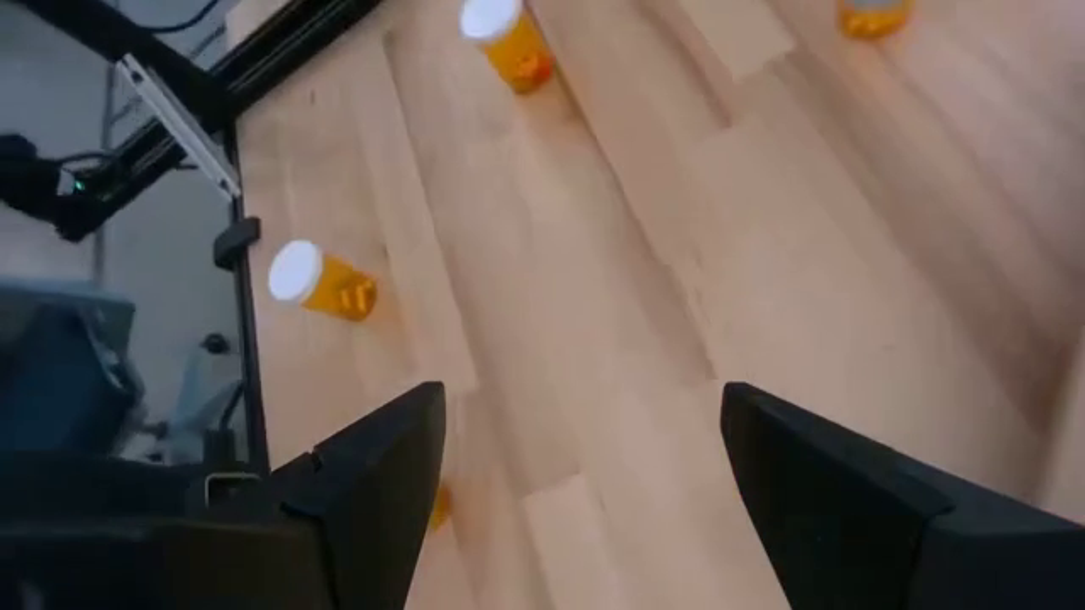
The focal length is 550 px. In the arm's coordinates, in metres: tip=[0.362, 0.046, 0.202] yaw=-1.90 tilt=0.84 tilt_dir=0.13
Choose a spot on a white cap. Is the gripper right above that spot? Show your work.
White cap: pixel (295, 271)
Going straight down, the gripper lands at: (735, 475)
Gap right in the picture: about -0.261 m
Gap up in the picture: about 0.137 m
Picture right, in the arm's axes = (cos(yaw), sin(yaw)) = (cos(-1.90), sin(-1.90)) = (-0.323, -0.946)
Picture up, in the arm's axes = (-sin(yaw), cos(yaw)) = (0.946, -0.323)
Move = gap right * picture right + gap up * picture up = -0.261 * (-0.323, -0.946) + 0.137 * (0.946, -0.323) = (0.214, 0.203) m
New position = tip + move = (0.362, 0.046) + (0.214, 0.203) = (0.576, 0.249) m
Distance to move = sqrt(0.214^2 + 0.203^2) = 0.295 m
Lined up (within 0.02 m)? 0.295 >= 0.02, so no
